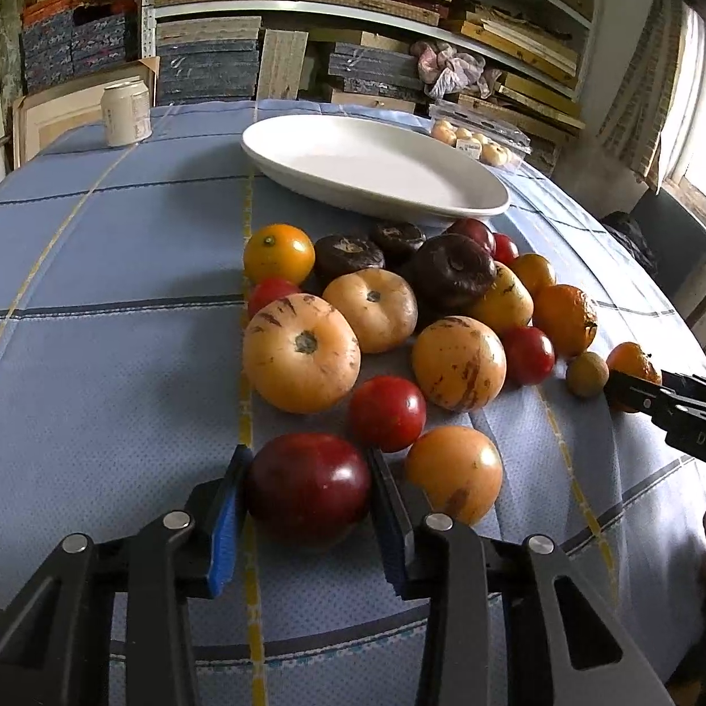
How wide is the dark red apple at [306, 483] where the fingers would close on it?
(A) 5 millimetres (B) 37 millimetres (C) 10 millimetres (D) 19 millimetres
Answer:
B
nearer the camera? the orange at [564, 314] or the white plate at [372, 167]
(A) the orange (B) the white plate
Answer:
A
